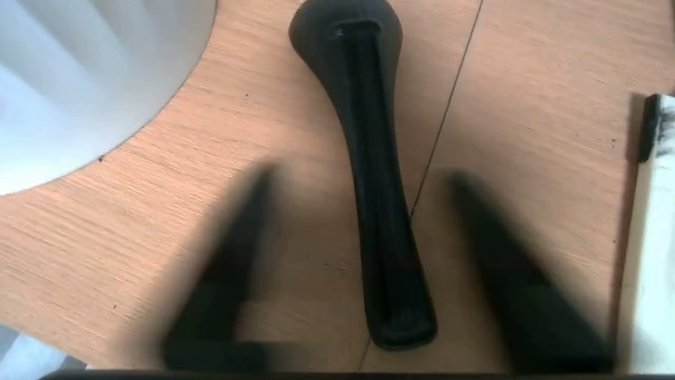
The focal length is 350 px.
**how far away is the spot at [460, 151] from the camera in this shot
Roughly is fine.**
152 mm.

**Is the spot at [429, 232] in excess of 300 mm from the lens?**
No.

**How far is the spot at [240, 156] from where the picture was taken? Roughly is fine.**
150 mm.

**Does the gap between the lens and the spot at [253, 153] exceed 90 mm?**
Yes.

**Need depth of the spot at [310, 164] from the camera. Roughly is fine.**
149 mm.

